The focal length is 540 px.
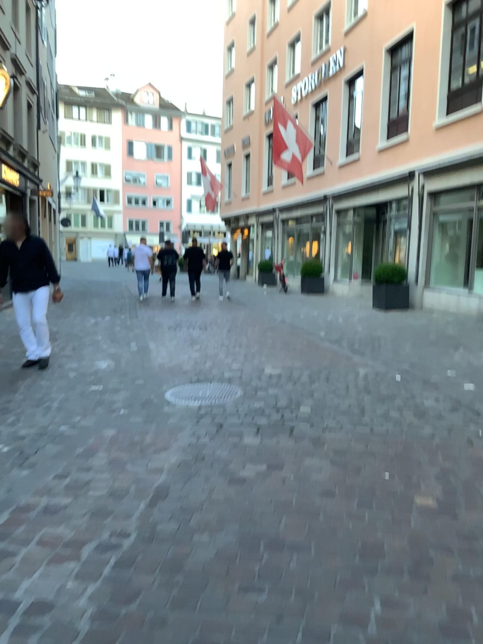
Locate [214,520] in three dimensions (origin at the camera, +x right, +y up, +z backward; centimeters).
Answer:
(-13, -97, -252)

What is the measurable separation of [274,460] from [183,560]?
1215 mm

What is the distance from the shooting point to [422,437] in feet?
12.6

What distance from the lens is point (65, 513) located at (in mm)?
2586

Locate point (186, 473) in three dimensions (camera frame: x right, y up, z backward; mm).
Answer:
(-313, -910, -3088)

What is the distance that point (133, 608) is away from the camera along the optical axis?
1.88 meters

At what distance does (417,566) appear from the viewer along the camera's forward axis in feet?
7.18

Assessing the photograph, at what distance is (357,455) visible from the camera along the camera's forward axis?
3441 millimetres

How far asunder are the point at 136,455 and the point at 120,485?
1.49ft

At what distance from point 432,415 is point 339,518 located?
2152 mm

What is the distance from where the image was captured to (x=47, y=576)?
2.06 m

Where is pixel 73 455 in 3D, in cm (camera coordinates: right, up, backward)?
(-105, -88, -335)

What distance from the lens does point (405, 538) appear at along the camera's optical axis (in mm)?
2404

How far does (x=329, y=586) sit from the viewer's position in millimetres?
2031

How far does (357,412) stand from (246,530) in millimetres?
2233

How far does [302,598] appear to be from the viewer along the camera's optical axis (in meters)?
1.95
